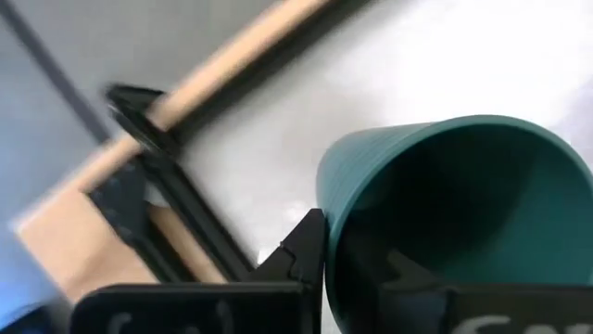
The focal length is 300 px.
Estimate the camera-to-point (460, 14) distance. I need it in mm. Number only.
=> 207
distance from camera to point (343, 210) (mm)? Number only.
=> 80
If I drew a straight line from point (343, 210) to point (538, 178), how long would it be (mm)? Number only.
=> 78
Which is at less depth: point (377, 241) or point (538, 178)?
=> point (377, 241)
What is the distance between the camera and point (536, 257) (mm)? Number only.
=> 111
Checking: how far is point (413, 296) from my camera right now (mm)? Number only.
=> 43
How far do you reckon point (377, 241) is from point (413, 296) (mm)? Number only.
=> 36
